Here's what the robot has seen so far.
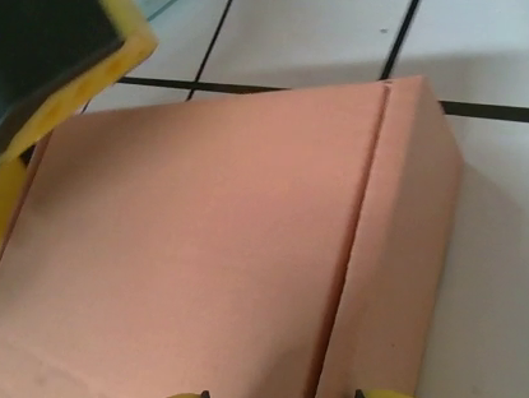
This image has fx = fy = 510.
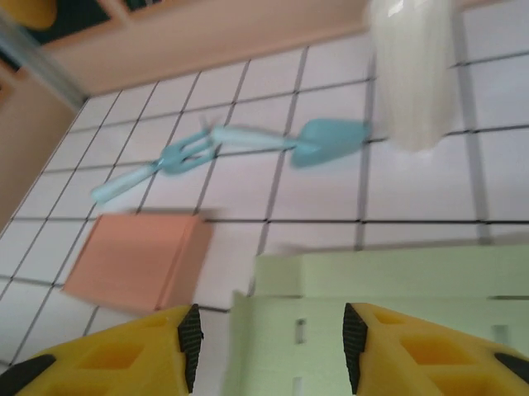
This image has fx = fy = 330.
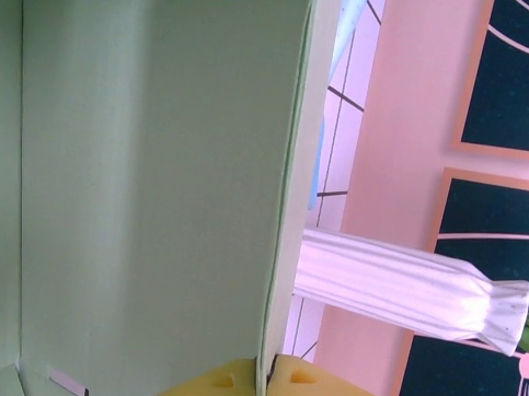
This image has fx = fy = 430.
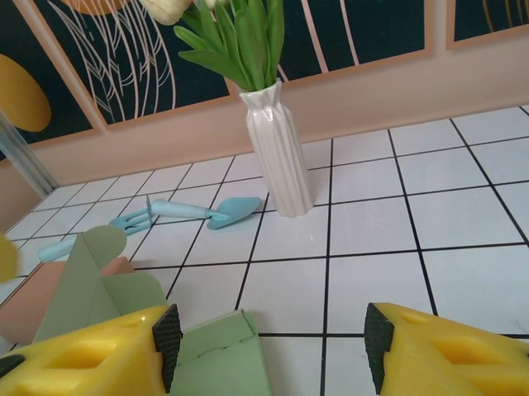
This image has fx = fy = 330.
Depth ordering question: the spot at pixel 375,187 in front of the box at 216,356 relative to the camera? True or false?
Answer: false
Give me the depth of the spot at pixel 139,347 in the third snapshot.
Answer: approximately 0.122 metres
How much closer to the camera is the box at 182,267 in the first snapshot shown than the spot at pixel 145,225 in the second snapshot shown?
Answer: 0.239 metres
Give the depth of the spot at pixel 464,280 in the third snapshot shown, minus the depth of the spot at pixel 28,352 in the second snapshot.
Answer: -0.099 metres
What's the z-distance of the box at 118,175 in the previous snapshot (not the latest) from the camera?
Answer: approximately 0.122 metres
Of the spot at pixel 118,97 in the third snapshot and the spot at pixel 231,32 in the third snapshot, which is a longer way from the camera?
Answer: the spot at pixel 118,97 in the third snapshot
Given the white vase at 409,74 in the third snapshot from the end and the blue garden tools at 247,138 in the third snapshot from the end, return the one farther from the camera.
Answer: the blue garden tools
